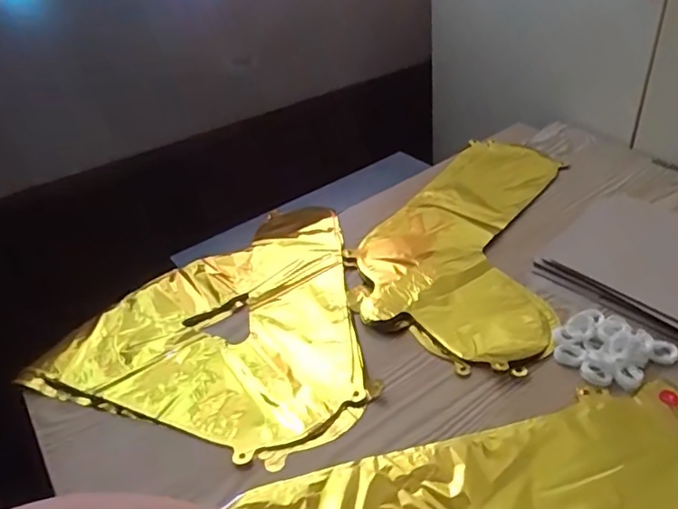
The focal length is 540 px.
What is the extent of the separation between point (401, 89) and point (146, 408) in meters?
0.75

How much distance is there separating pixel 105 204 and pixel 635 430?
919mm

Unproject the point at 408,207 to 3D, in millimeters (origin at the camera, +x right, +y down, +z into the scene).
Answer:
(93, -62, 706)

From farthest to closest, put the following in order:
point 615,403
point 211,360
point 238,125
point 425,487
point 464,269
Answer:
point 238,125
point 464,269
point 211,360
point 615,403
point 425,487

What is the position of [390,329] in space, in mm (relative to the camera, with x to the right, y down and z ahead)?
(52, 75, 536)

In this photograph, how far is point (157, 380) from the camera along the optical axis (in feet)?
1.69

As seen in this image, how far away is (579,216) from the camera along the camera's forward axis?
2.118ft

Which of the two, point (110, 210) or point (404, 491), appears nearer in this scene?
point (404, 491)

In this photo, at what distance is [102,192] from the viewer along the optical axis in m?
1.00

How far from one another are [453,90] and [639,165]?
51.6cm

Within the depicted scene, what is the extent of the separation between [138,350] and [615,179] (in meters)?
0.63

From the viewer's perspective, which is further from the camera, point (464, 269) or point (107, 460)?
point (464, 269)

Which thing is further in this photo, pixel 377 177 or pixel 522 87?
pixel 522 87

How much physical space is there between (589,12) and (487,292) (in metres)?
0.79

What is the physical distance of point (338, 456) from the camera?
0.43 meters

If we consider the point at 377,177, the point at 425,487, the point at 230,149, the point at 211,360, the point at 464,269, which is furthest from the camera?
the point at 230,149

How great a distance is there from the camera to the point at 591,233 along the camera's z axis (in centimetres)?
61.2

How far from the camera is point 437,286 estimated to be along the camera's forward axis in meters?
0.57

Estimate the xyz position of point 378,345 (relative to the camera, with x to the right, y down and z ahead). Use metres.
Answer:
(0.040, 0.089, 0.524)

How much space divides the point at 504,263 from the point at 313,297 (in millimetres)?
219

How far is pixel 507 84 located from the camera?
1145 millimetres

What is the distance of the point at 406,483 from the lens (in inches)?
15.93

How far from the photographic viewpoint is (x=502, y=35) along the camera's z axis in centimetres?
109.5
